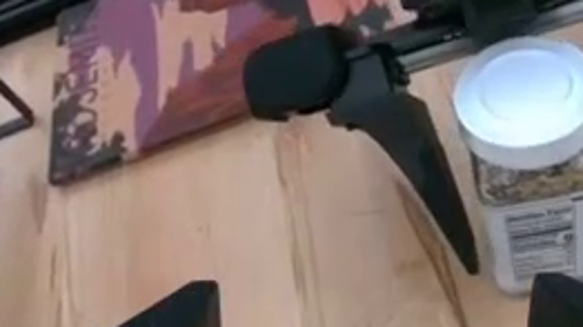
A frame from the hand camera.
[request] What's the camera depth reading for the point at [136, 16], in cm?
[reply] Its depth is about 48.3 centimetres.
[request] Which lies at a shorter distance from the camera: the point at [159, 130] or the point at [459, 94]?
[reply] Pretty sure it's the point at [459, 94].
[request] From this vantage point, how far off is the point at [268, 23], in cm?
[reply] Looks like 43.3 centimetres.
[request] depth from camera for the point at [147, 23]
Measure in cm.
[reply] Maybe 47.5 centimetres.
[request] Is it more than 20 centimetres from the camera to the point at [383, 105]? True or false?
[reply] true
[request] What is the depth value of the point at [314, 274], in cm?
[reply] It's about 33.2 centimetres away.
[request] How far is the point at [268, 23] away from the point at [459, 94], in cm?
[reply] Around 22.3 centimetres.
